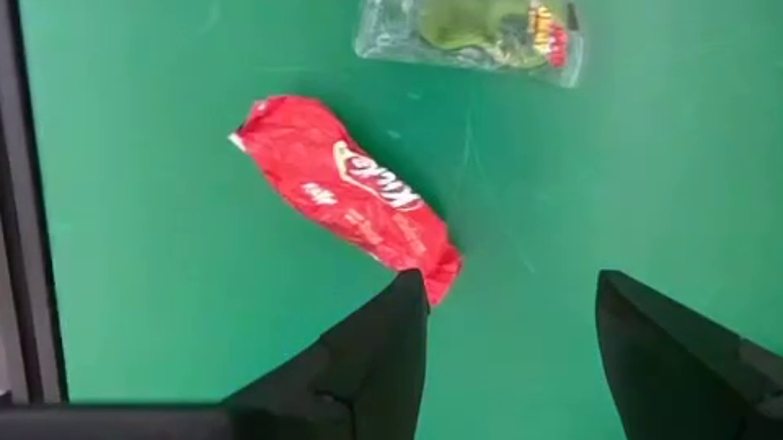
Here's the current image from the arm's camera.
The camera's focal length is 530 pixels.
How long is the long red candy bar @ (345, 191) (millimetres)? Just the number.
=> 85
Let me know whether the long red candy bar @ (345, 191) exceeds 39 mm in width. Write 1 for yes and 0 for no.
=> 0
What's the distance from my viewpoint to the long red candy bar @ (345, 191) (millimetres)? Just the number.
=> 167
